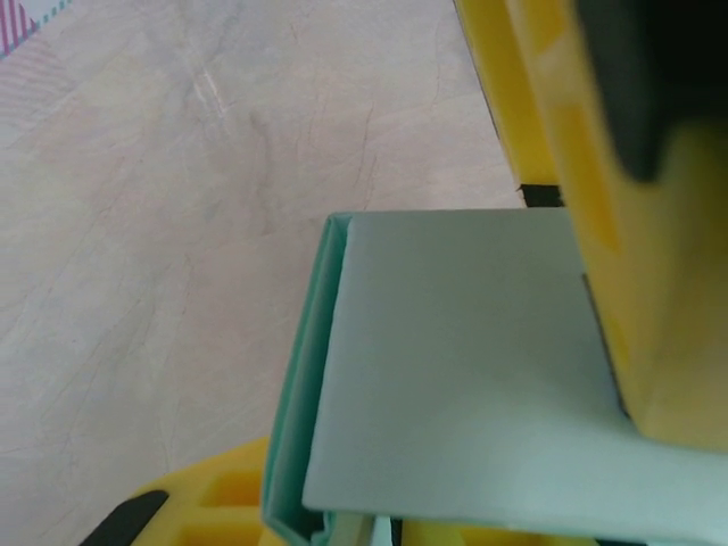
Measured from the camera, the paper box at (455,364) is 0.049 m away.
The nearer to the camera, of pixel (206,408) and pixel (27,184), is pixel (206,408).
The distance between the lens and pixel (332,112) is 0.245 m.
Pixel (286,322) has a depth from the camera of 0.174 m.
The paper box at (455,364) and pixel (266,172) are 0.195 m apart.
